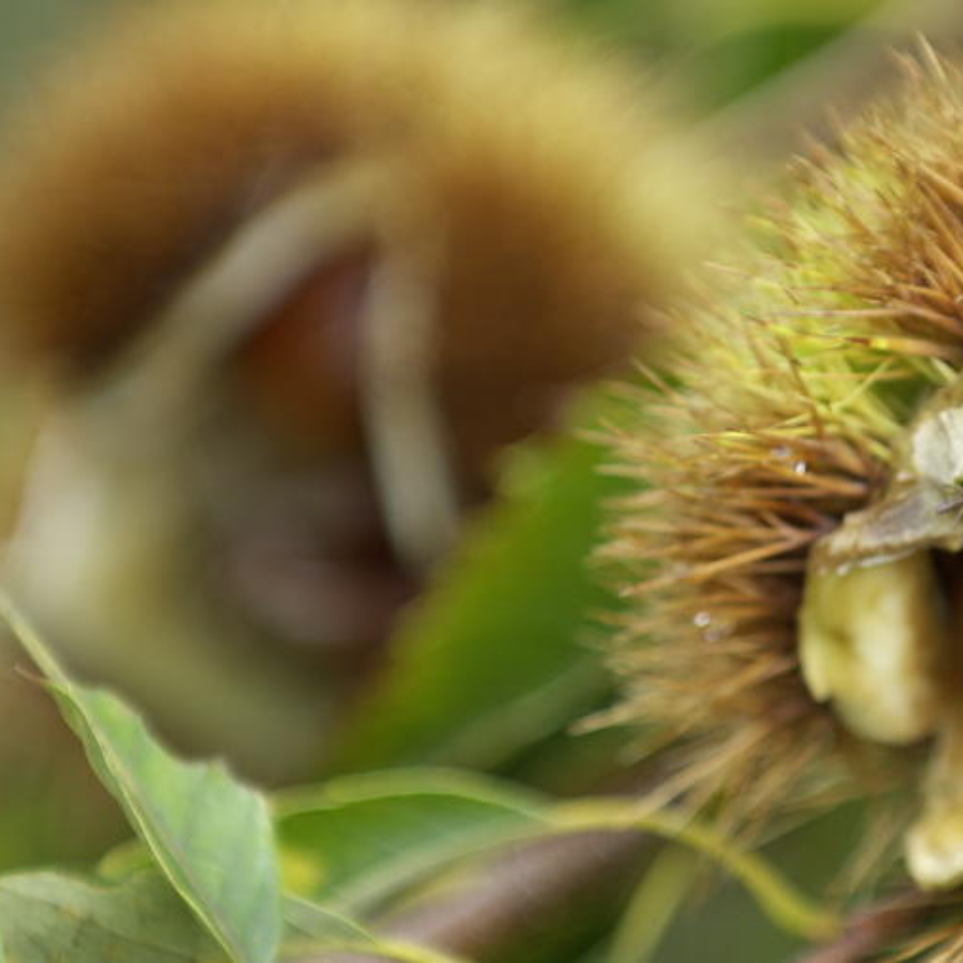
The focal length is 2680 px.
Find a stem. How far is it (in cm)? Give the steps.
Pixel: (710, 845)
Endpoints: (562, 804), (840, 922)
Span in pixels = sqrt((840 - 562)^2 + (922 - 804)^2) = 302 px
Physical span ≈ 2.3 cm
Distance from the camera = focal length * physical span / span in pixels = 2680 * 2.3 / 302 = 20.4 cm
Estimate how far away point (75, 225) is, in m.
0.248
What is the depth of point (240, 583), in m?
0.269
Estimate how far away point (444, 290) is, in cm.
24.8
